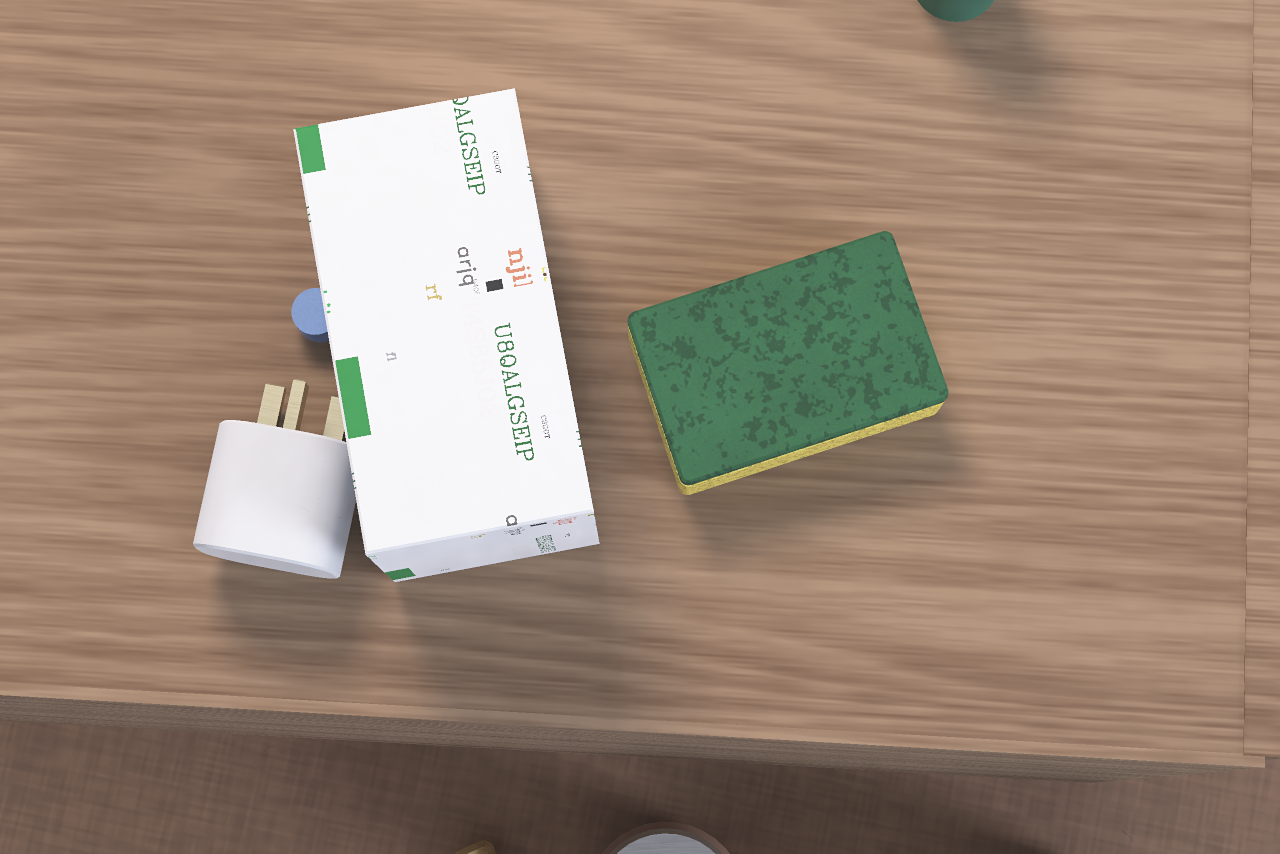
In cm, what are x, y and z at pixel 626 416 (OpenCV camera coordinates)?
(-0.4, -0.3, 77.1)

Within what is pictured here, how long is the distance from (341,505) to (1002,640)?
0.714ft

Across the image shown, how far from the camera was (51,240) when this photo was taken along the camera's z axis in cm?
78.2

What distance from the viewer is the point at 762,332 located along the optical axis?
746mm

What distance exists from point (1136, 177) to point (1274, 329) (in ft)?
0.224

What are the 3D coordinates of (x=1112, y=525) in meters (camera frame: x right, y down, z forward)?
(0.155, 0.032, 0.765)

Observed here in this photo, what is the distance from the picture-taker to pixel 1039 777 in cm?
101.0

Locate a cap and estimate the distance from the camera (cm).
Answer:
[310, 315], 76.4 cm

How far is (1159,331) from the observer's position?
2.544ft

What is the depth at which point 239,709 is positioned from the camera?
762mm

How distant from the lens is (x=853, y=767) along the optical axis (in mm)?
1022

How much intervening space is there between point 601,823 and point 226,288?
1.214 ft

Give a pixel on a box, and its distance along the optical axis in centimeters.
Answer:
(445, 337), 69.3 centimeters

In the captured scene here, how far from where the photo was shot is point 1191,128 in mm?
787

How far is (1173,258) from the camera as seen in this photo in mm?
779

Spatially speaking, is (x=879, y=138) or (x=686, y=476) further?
(x=879, y=138)

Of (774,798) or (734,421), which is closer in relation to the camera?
(734,421)

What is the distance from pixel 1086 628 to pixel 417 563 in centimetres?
21.8

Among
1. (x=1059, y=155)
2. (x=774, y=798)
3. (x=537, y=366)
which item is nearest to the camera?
(x=537, y=366)
